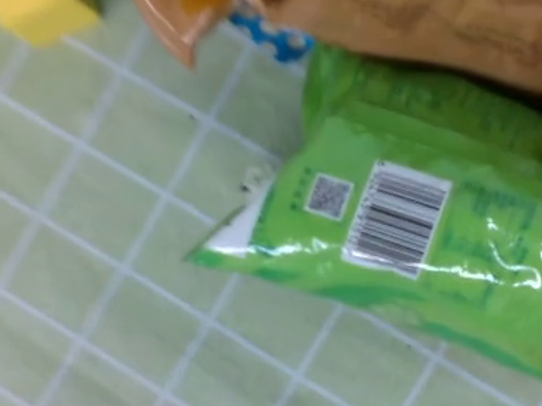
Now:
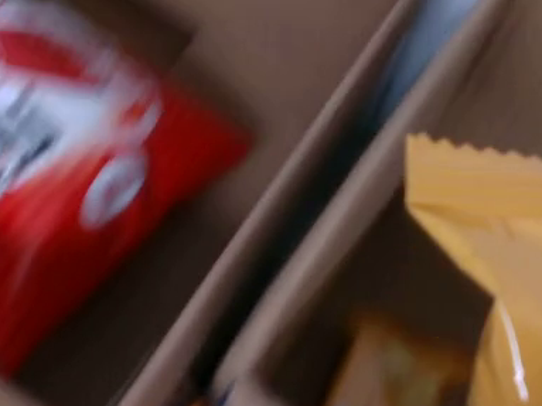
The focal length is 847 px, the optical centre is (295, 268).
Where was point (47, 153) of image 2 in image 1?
out of view
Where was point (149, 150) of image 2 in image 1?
out of view
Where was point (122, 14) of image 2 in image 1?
out of view
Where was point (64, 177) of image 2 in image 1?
out of view
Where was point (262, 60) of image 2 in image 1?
out of view
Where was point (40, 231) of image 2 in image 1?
out of view
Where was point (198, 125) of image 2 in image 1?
out of view
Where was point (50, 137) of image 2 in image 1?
out of view
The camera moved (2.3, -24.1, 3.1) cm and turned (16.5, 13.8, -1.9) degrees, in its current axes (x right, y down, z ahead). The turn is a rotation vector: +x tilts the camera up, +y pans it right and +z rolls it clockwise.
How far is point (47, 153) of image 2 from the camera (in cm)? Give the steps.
In image 1: out of view, so can't triangulate
Depth ≈ 34.9 cm
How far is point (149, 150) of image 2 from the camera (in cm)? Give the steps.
In image 1: out of view, so can't triangulate
Depth ≈ 37.6 cm
